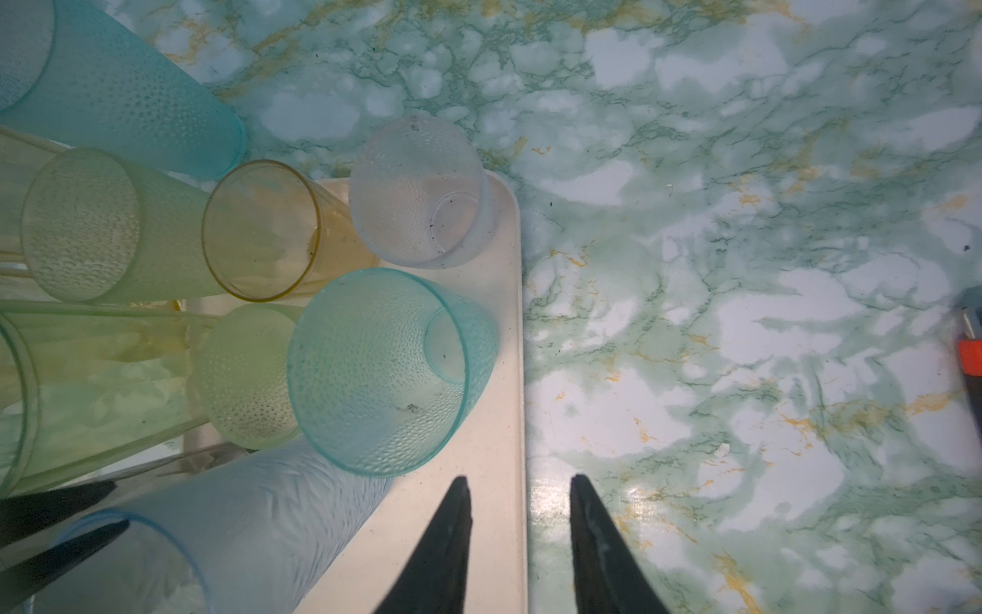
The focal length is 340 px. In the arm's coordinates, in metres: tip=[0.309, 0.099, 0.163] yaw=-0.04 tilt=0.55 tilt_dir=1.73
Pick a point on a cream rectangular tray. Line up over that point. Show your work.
Cream rectangular tray: pixel (505, 346)
Going straight down, the gripper lands at: (539, 388)
Gap right in the image ~ -0.023 m
Gap up in the image ~ 0.028 m
Image right, in the arm's axes = (cos(yaw), sin(yaw)) = (cos(-0.04), sin(-0.04)) = (0.999, -0.040)
Image up, in the arm's axes = (-sin(yaw), cos(yaw)) = (0.040, 0.999)
Move = gap right * image right + gap up * image up = -0.023 * (0.999, -0.040) + 0.028 * (0.040, 0.999) = (-0.022, 0.029) m
Goal = tip + move = (0.309, 0.099) + (-0.022, 0.029) = (0.287, 0.128) m
Length of the move = sqrt((-0.022)**2 + 0.029**2) = 0.036 m
Already lined up (within 0.02 m)? 0.036 >= 0.02, so no
